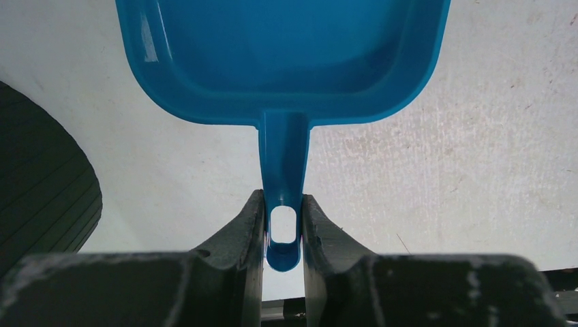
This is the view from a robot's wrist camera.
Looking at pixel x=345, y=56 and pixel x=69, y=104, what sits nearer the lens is pixel x=345, y=56.
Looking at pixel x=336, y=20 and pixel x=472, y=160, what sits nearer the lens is pixel x=336, y=20.
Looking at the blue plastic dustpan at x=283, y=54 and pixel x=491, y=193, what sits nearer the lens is the blue plastic dustpan at x=283, y=54.
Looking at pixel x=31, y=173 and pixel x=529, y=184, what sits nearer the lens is pixel x=31, y=173.
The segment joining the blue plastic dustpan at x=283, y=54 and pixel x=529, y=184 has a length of 21.5 cm.
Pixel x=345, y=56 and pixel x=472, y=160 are 14.3 cm apart.
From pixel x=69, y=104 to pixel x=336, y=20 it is 20.0 cm.
